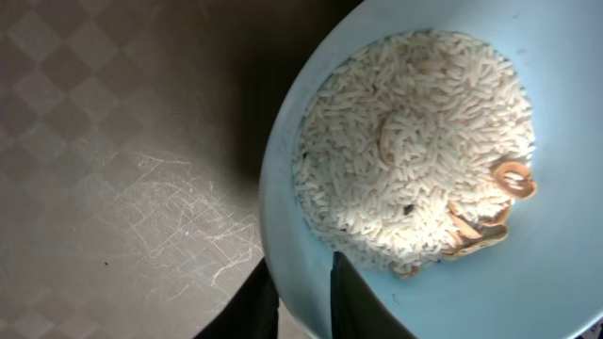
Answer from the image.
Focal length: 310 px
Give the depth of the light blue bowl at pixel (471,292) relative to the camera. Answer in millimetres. 125 mm from the camera.
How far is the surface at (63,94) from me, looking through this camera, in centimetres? Somewhere near 10.6 cm.
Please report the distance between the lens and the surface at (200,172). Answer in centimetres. Approximately 11.9 cm.
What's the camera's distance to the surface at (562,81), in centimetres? Roughly 11.3 cm.
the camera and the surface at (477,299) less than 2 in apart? no
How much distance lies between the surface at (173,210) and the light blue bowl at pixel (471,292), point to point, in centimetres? About 12.6 cm apart.
